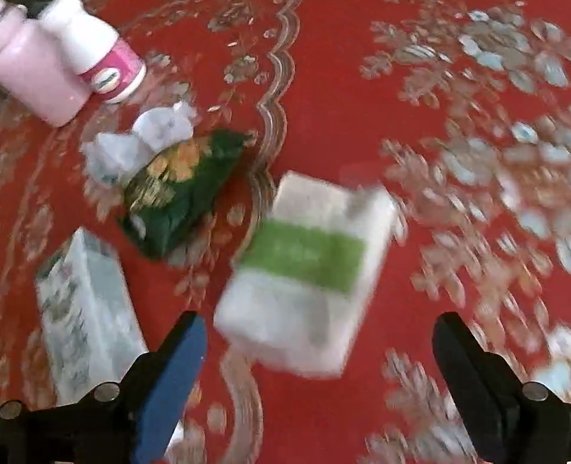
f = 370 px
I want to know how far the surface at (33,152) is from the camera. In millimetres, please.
324

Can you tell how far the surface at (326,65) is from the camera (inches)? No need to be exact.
8

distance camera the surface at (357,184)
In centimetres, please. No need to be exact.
17

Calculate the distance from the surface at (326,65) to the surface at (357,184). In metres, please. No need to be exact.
0.09

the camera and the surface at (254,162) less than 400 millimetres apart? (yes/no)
yes

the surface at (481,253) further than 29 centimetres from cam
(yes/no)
no

